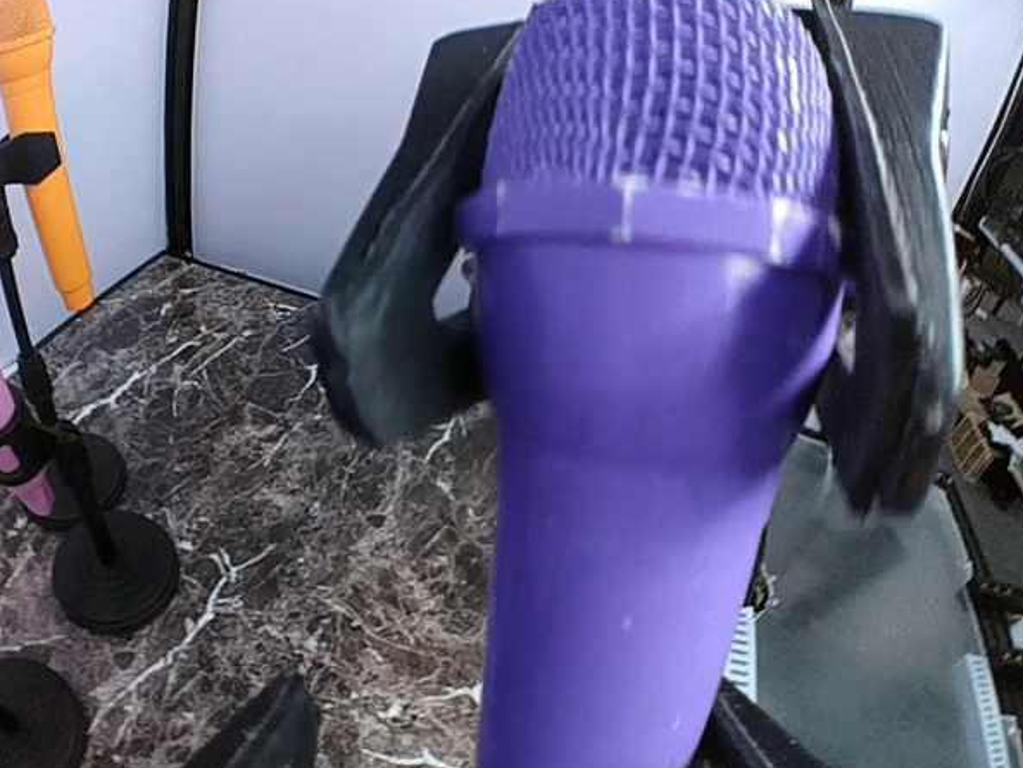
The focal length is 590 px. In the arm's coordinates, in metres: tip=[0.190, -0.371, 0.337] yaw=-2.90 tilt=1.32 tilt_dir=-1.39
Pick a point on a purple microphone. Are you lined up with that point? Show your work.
Purple microphone: pixel (652, 226)
Going straight down, the gripper lands at: (496, 706)
Offset right in the picture ≈ -0.005 m, ignoring height (the point only appears right of the landing spot because of the viewpoint)
Offset up in the picture ≈ 0.006 m
Picture right, in the arm's axes = (cos(yaw), sin(yaw)) = (cos(-2.90), sin(-2.90)) = (-0.971, -0.239)
Picture up, in the arm's axes = (-sin(yaw), cos(yaw)) = (0.239, -0.971)
Move = offset right × picture right + offset up × picture up = -0.005 × (-0.971, -0.239) + 0.006 × (0.239, -0.971) = (0.006, -0.005) m
New position = tip + move = (0.190, -0.371) + (0.006, -0.005) = (0.196, -0.376) m
Distance to move = √(0.006² + (-0.005)²) = 0.008 m
Lined up (within 0.02 m)? 0.008 < 0.02, so yes
